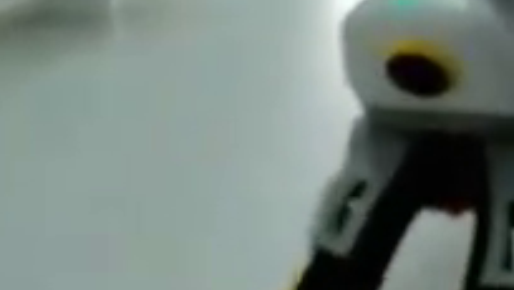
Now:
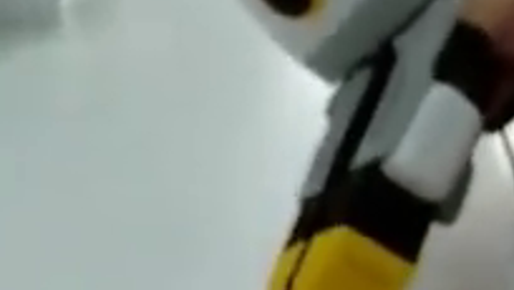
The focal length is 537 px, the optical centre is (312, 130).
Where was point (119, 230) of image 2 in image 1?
[182, 253]
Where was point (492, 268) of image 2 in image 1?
out of view
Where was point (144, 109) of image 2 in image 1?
[200, 127]
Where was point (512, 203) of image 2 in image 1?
out of view
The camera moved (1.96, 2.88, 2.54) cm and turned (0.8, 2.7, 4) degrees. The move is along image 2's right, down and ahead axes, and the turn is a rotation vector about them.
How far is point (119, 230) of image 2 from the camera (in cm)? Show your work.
In image 1: (182, 253)
Lens distortion: too large to triangulate
Depth by eye ~ 28.1 cm
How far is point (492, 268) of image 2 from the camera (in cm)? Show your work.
In image 1: out of view, so can't triangulate
Depth by eye ~ 25.3 cm
